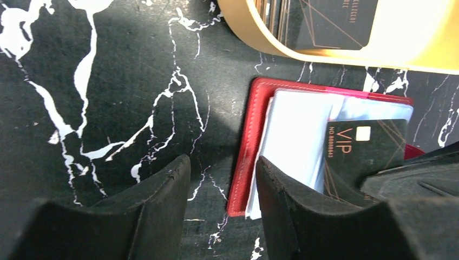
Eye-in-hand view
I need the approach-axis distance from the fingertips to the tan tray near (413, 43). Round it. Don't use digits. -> eight centimetres
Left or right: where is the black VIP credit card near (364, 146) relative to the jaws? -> right
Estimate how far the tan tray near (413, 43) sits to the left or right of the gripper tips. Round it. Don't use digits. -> fifteen centimetres to the right
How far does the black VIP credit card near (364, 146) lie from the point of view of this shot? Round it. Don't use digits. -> seventeen centimetres
